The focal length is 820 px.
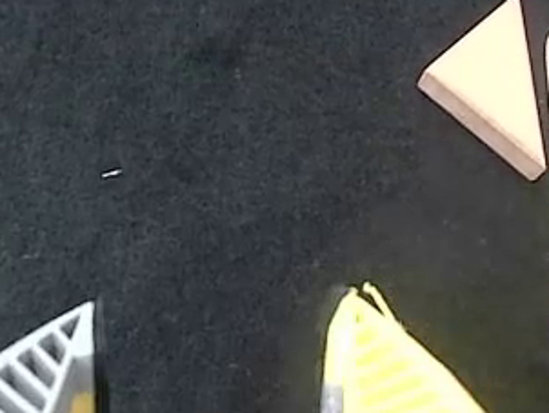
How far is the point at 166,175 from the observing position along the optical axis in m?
0.190

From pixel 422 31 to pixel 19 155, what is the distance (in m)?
0.104

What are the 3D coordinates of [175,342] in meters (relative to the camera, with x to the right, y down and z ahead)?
(-0.021, 0.029, 0.176)

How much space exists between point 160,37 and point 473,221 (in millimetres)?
86

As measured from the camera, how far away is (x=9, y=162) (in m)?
0.187

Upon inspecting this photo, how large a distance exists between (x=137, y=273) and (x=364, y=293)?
0.050 metres

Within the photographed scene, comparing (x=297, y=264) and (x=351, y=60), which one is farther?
(x=351, y=60)

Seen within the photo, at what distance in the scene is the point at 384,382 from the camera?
115 mm

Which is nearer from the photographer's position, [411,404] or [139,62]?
[411,404]

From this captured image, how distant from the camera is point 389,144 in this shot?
0.657ft

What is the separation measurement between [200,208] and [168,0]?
0.057 meters

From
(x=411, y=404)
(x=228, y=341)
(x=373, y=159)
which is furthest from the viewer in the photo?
(x=373, y=159)

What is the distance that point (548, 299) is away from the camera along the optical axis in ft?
0.626

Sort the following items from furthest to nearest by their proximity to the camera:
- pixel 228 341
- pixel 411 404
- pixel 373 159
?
pixel 373 159
pixel 228 341
pixel 411 404

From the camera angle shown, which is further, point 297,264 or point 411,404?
point 297,264

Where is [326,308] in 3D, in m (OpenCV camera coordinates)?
(0.011, 0.022, 0.183)

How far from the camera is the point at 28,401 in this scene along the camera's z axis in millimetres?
105

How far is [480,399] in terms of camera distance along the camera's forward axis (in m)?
0.181

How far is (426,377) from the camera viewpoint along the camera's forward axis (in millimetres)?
115

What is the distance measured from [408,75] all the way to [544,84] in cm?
3.1

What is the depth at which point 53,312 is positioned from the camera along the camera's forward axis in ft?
0.572

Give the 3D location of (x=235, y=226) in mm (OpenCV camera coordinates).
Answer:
(-9, 5, 188)

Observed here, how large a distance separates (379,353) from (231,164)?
0.082 meters
